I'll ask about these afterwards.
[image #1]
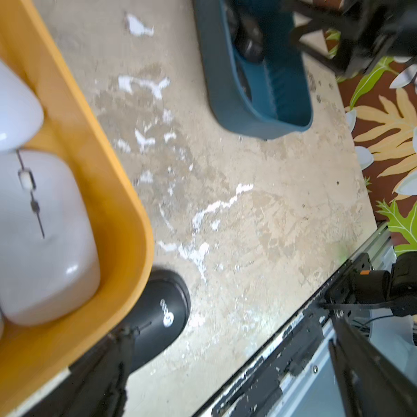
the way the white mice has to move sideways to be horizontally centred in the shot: right.
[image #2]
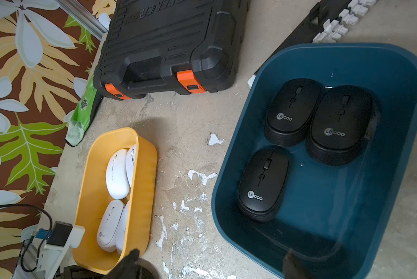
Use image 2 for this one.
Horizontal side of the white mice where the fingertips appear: right
